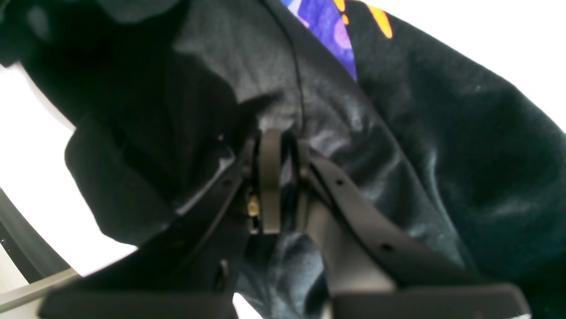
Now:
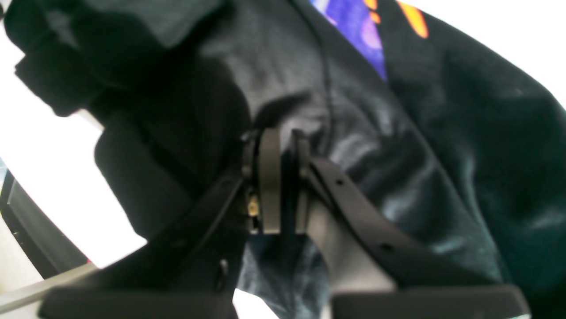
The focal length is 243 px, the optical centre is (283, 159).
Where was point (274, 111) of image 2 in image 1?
[248, 110]
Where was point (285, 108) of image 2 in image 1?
[259, 107]
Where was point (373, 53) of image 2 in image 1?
[344, 53]
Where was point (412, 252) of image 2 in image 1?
on the gripper
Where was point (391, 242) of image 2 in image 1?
on the gripper
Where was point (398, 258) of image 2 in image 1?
on the gripper
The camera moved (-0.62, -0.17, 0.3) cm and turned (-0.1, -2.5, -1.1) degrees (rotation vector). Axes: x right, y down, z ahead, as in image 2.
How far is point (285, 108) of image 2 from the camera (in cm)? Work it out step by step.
In image 1: (259, 107)
Lens distortion: small
Corrected for the turn = (259, 107) rotated by (0.1, 2.5, 1.1) degrees = (271, 106)
Shift in x = 271 - 285 = -14 px
Pixels from centre = 271 - 283 = -12 px
Depth = (focal length × move right - pixels from centre × move ahead) / shift = (243 × (-0.62) - (-12) × 0.3) / (-14) = (-150.66 - (-3.6)) / (-14) = -147.06 / (-14) = 10.5 cm
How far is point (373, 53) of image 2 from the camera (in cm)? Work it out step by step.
In image 1: (344, 53)
Lens distortion: small
Corrected for the turn = (344, 53) rotated by (0.1, 2.5, 1.1) degrees = (358, 53)
Shift in x = 358 - 373 = -15 px
Pixels from centre = 358 - 283 = 75 px
Depth = (focal length × move right - pixels from centre × move ahead) / shift = (243 × (-0.62) - 75 × 0.3) / (-15) = (-150.66 - 22.5) / (-15) = -173.16 / (-15) = 11.5 cm
